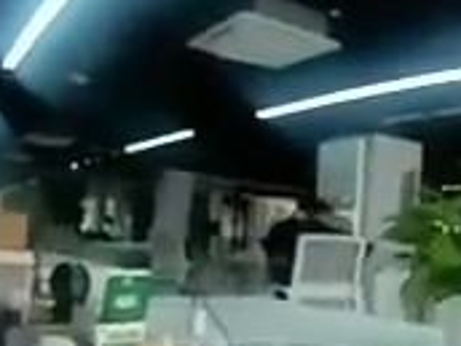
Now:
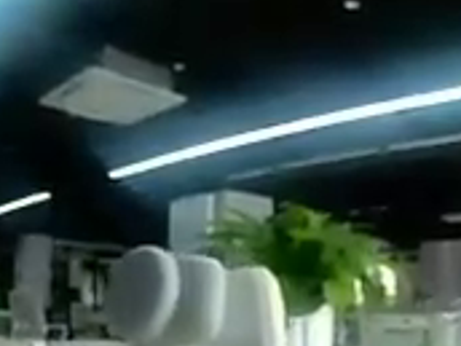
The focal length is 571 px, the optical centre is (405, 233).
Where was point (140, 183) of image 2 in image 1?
[289, 124]
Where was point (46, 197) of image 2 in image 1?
[190, 134]
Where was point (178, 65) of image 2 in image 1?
[333, 11]
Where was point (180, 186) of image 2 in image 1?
[331, 128]
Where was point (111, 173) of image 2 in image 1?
[259, 113]
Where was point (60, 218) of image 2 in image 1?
[203, 155]
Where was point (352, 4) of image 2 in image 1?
out of view
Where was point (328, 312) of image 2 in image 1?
out of view
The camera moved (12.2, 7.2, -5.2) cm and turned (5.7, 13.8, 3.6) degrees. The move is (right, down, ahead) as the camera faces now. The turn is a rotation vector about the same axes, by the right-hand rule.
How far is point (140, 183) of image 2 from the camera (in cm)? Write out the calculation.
Match in image 1: (289, 124)
Lens distortion: too large to triangulate
Depth by eye ~ 525.7 cm
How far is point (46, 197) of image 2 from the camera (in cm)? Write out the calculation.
Match in image 1: (190, 134)
Lens distortion: too large to triangulate
Depth by eye ~ 500.5 cm
